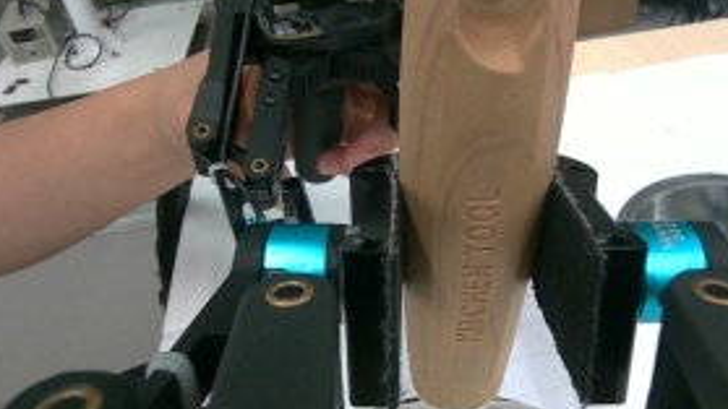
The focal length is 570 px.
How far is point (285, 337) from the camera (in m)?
0.060
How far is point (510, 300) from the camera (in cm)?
11.0
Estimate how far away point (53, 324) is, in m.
1.205
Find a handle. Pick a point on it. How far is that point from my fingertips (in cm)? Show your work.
Where the fingertips would meet: at (454, 212), depth: about 11.2 cm
Handle: at (489, 40), depth: about 7.6 cm
Ahead = object depth - fingertip depth = 7.6 - 11.2 = -3.6 cm
Right of the fingertips: about 0.2 cm
Down from the fingertips: about -2.5 cm
Straight-line distance = sqrt(ahead^2 + right^2 + down^2) = sqrt((-3.6)^2 + 0.2^2 + (-2.5)^2) = 4.4 cm
